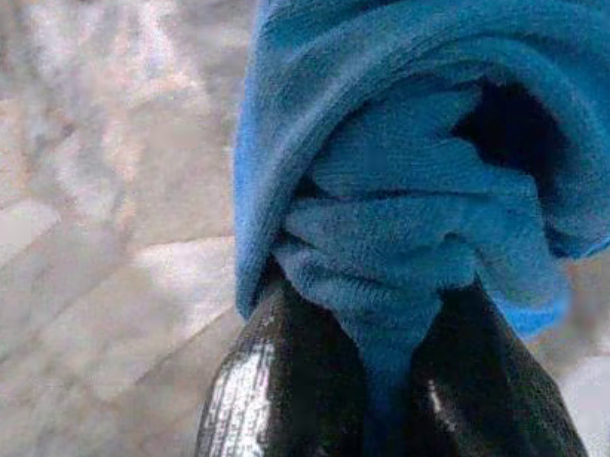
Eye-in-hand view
The spot at pixel (272,206) is how far from the camera?
Answer:
The depth is 7.4 centimeters.
Where along the depth axis is the spot at pixel (278,184), counting from the camera?
Answer:
It's 7.2 centimeters away.
In terms of distance to the camera, which is greater: the spot at pixel (172,260) or the spot at pixel (405,123)?
Answer:
My answer is the spot at pixel (172,260).
The spot at pixel (414,310) — depth?
Answer:
Close to 6.5 centimeters.
how far away is the spot at pixel (398,315) from the camera in this shot
Answer:
The camera is 6.5 centimeters from the spot at pixel (398,315).
depth of the spot at pixel (579,186)
Answer:
Its depth is about 7.7 centimeters.
